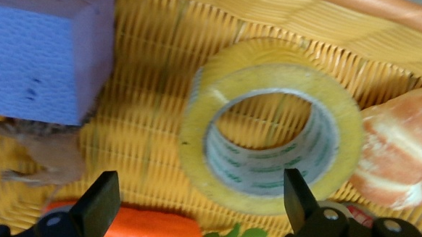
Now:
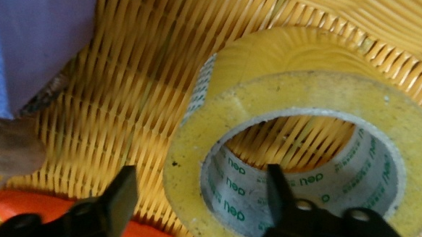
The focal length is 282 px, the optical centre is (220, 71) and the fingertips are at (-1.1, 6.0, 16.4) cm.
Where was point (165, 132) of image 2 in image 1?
[174, 131]
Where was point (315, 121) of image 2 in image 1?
[283, 105]
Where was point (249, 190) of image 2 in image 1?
[243, 164]
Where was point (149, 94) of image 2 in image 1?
[158, 105]
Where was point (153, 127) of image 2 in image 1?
[164, 130]
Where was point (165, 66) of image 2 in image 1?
[167, 82]
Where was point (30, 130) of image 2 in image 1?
[74, 146]
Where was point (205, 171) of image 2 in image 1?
[205, 145]
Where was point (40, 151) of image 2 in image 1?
[82, 161]
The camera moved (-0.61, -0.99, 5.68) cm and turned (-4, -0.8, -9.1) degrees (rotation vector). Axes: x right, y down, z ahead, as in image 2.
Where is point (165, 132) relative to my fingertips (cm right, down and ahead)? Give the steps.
In image 1: (174, 131)
Lens distortion: small
Without the rotation = (174, 131) rotated by (4, 0.8, 9.1) degrees = (171, 103)
Disparity in y = 103 - 132 = -29 px
Pixels from centre = 103 - 71 = 32 px
Depth = (focal length * move down - pixels from centre * move ahead) / disparity = (282 * (-0.99) - 32 * 5.68) / (-29) = (-279.18 - 181.76) / (-29) = -460.94 / (-29) = 15.9 cm
Right of the camera = (x - centre x) * depth / focal length = (165 - 220) * 15.9 / 282 = -3.1 cm
Down from the camera = (y - centre y) * depth / focal length = (132 - 71) * 15.9 / 282 = 3.4 cm
From the fingertips = (right, down, depth) - fingertips = (-3.1, 3.4, 15.9) - (-1.1, 6.0, 16.4) = (-2.0, -2.6, -0.5) cm
If I closed now, would that point be between the fingertips? no
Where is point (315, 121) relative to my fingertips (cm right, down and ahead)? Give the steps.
In image 1: (283, 105)
Lens distortion: small
Without the rotation = (283, 105) rotated by (4, 0.8, 9.1) degrees = (282, 95)
Disparity in x = 282 - 315 = -33 px
Pixels from centre = 282 - 220 = 62 px
Depth = (focal length * move right - pixels from centre * move ahead) / disparity = (282 * (-0.61) - 62 * 5.68) / (-33) = (-172.02 - 352.16) / (-33) = -524.18 / (-33) = 15.9 cm
Right of the camera = (x - centre x) * depth / focal length = (315 - 220) * 15.9 / 282 = 5.4 cm
Down from the camera = (y - centre y) * depth / focal length = (121 - 71) * 15.9 / 282 = 2.8 cm
From the fingertips = (right, down, depth) - fingertips = (5.4, 2.8, 15.9) - (-1.1, 6.0, 16.4) = (6.5, -3.2, -0.5) cm
If I closed now, would that point be between the fingertips? no
